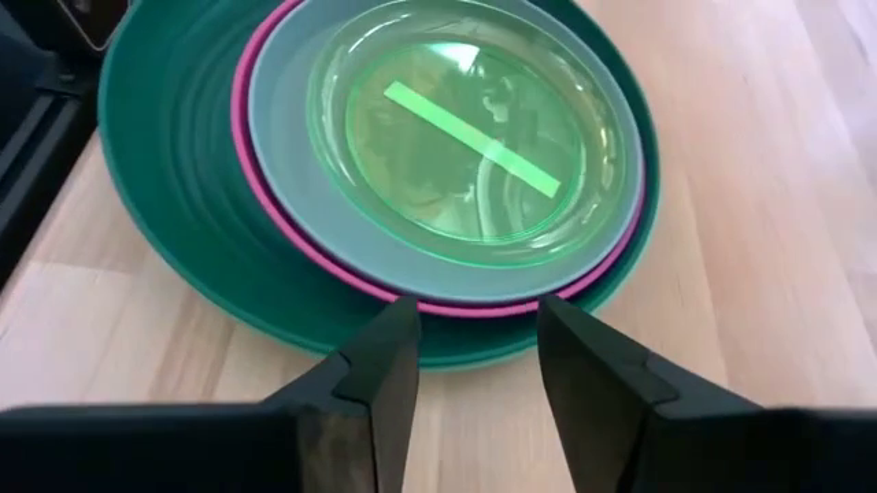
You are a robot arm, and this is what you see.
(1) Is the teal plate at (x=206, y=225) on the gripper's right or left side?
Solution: It's left for the teal plate at (x=206, y=225).
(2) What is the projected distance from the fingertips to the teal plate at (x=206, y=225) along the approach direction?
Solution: I'd say 2.8 inches.
